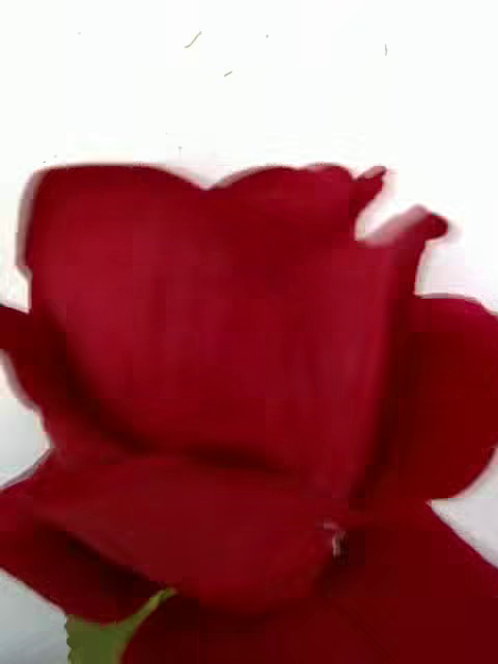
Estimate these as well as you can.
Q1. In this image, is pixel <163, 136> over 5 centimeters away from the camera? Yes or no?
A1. yes

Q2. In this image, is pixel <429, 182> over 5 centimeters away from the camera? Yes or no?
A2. yes

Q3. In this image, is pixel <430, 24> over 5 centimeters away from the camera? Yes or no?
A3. yes

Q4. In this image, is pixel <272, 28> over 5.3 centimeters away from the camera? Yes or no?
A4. yes

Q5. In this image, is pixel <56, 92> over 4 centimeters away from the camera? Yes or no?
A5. yes

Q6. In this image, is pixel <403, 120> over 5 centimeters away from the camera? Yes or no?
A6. yes

